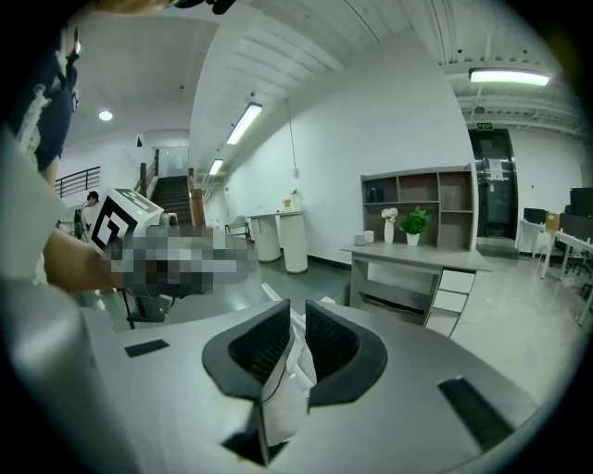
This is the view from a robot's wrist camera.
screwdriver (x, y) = Not visible
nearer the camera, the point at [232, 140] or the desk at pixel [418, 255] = desk at pixel [418, 255]
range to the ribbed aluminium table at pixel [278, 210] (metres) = Not in the image
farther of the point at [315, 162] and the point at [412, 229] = point at [315, 162]
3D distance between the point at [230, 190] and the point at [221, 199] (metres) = 1.1
